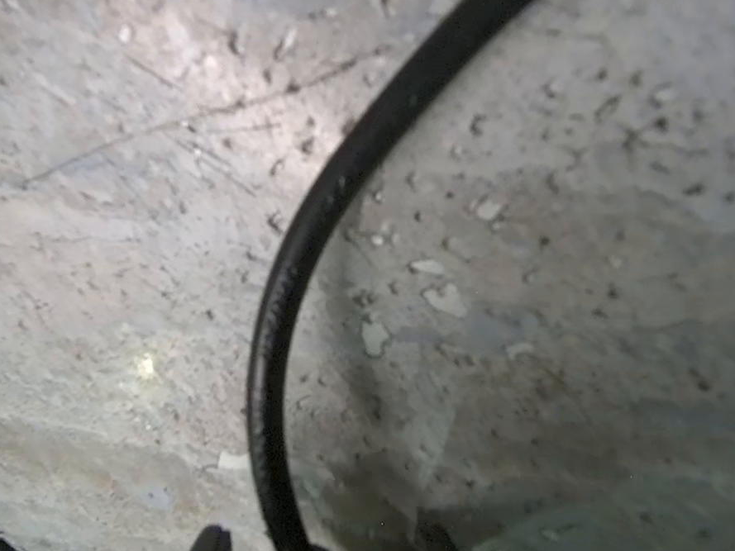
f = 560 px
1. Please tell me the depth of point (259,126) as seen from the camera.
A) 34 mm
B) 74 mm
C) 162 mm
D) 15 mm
B
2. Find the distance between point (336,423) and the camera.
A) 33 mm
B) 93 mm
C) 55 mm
B
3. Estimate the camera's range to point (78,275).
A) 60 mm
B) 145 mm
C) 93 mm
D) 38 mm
C
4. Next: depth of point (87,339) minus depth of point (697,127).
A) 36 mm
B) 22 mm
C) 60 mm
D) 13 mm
A
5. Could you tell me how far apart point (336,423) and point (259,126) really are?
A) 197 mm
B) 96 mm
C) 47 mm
C
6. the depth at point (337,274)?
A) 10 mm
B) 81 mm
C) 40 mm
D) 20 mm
B
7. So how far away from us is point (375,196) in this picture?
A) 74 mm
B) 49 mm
A
